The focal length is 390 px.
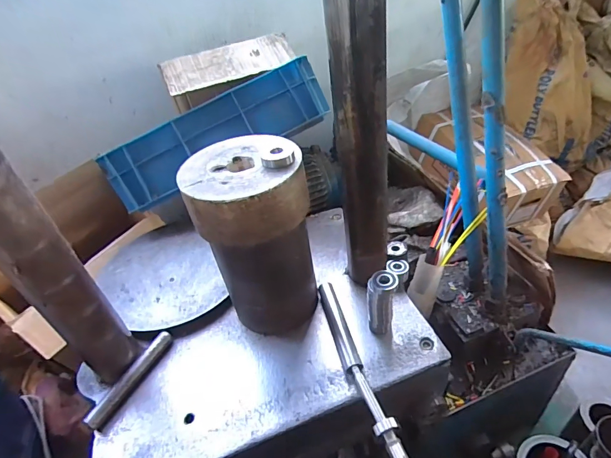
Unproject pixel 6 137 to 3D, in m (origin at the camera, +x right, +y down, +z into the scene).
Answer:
(-0.673, -0.207, 0.913)

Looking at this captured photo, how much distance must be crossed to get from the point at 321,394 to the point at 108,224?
2.210ft

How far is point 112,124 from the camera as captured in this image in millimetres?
972

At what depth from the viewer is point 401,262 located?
61.5cm

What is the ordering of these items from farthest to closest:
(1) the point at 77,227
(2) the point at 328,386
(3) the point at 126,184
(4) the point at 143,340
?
(1) the point at 77,227
(3) the point at 126,184
(4) the point at 143,340
(2) the point at 328,386

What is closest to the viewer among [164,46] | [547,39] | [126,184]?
[126,184]

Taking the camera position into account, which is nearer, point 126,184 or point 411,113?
point 126,184

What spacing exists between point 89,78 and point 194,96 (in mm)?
302

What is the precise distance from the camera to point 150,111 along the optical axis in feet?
3.177

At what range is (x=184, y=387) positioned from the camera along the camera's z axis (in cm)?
53.8

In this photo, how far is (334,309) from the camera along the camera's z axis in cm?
57.4

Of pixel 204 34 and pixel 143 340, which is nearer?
pixel 143 340

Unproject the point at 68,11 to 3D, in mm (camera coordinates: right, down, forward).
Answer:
(-514, -473, 873)

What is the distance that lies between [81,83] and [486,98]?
872mm

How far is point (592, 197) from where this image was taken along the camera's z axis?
1166 mm

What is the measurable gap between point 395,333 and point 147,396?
1.152 feet

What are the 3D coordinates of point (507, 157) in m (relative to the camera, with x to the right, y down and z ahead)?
(0.536, -0.191, 1.003)

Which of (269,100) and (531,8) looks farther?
(531,8)

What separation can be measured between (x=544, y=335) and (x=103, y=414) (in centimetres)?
59.9

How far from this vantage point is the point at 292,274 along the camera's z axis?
0.526 metres

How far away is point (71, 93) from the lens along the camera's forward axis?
91.6 centimetres

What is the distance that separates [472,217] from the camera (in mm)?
609

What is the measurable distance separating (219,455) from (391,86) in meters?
1.065
